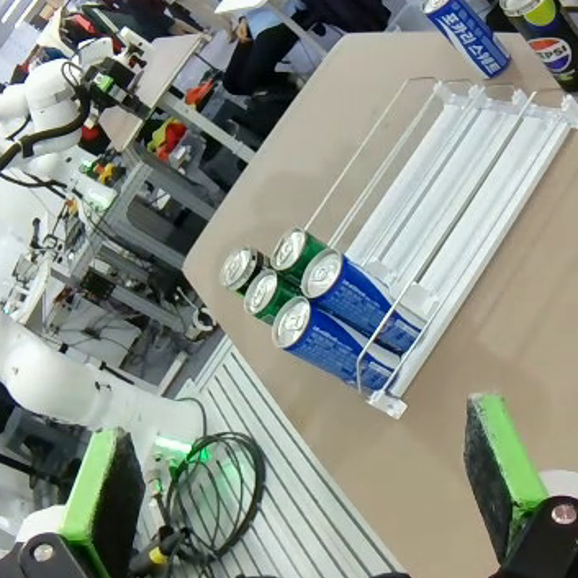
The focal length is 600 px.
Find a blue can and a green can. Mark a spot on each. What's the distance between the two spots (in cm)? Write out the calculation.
Blue can: at (447, 10), depth ≈ 67.3 cm
Green can: at (298, 248), depth ≈ 60.0 cm
Difference in the image plane ≈ 33.9 cm
Depth difference = 67.3 - 60.0 = 7.3 cm
Straight-line distance = √(difference in the image plane² + depth difference²) = √(33.9² + 7.3²) = 34.7 cm
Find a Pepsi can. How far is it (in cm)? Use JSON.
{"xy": [531, 4], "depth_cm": 54.4}
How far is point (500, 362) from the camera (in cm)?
53.2
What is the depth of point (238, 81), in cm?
298.1
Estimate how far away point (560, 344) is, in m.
0.495
